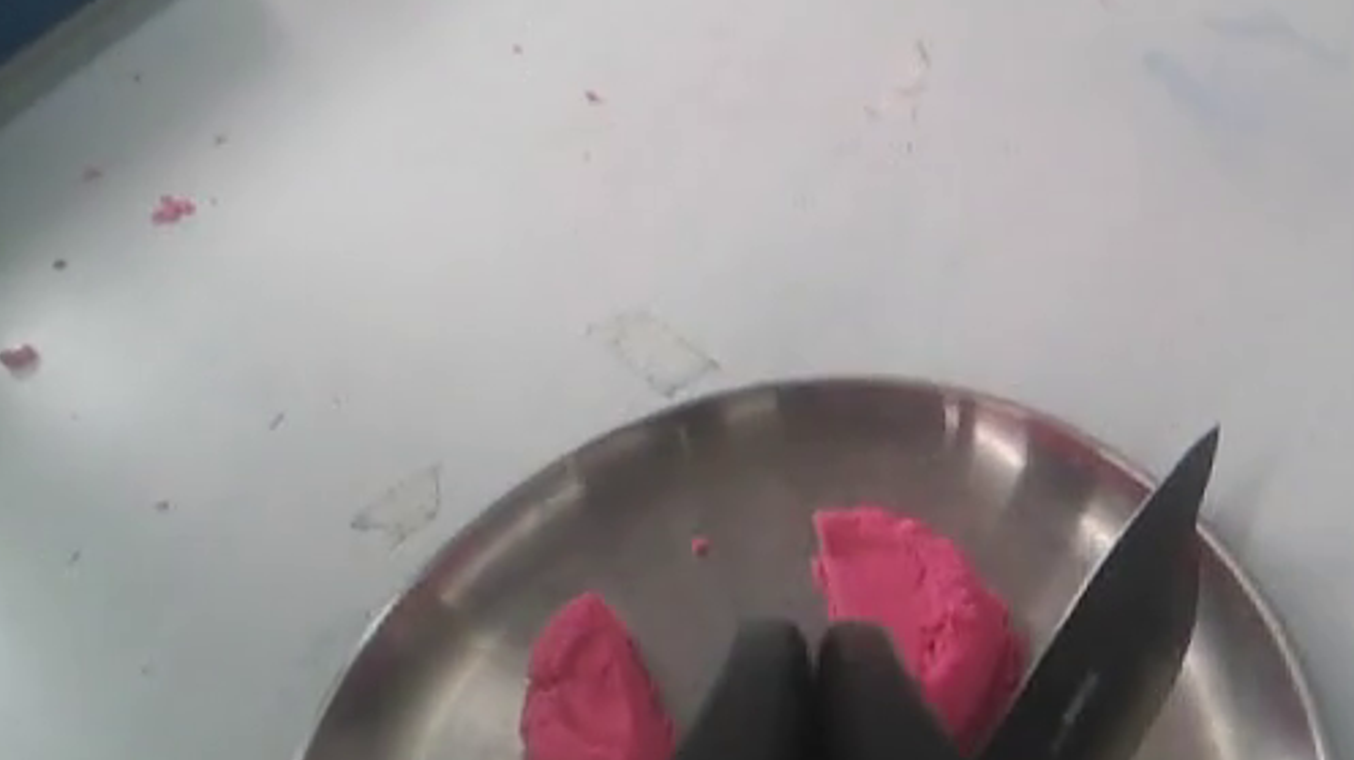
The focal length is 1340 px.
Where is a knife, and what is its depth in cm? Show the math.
Location: (1066, 742)
Edge pixels: (1074, 597), (1181, 662)
Size in pixels = √((1181 - 1074)² + (662 - 597)²) = 125 px
Physical size ≈ 3.1 cm
Distance = focal length · physical size / size in pixels = 1340 · 3.1 / 125 = 33.2 cm
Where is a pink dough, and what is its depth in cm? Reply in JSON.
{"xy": [600, 736], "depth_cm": 32.5}
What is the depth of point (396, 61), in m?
0.599
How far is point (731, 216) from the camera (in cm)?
48.2
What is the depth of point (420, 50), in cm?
60.2
